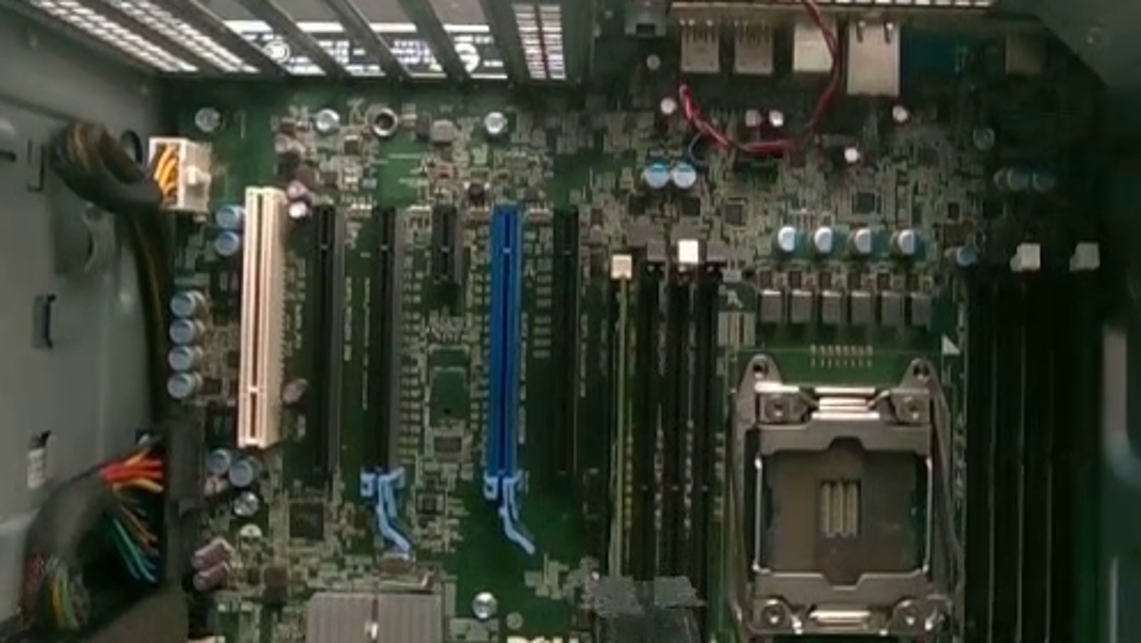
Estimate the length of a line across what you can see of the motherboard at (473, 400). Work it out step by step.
True size ≈ 27.0 cm
Opposite edges: (197, 424), (970, 358)
Apparent size = √((970 − 197)² + (424 − 358)²) = 776 px
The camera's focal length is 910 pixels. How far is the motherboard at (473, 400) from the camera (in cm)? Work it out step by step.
Distance = focal length × true size / apparent size = 910 × 27.0 / 776 = 31.7 cm
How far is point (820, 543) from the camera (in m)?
0.311
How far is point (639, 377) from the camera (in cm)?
31.4
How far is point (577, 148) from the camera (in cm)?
31.8
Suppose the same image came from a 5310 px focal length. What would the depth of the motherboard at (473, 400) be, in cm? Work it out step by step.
Distance = focal length × true size / apparent size = 5310 × 27.0 / 776 = 184.8 cm
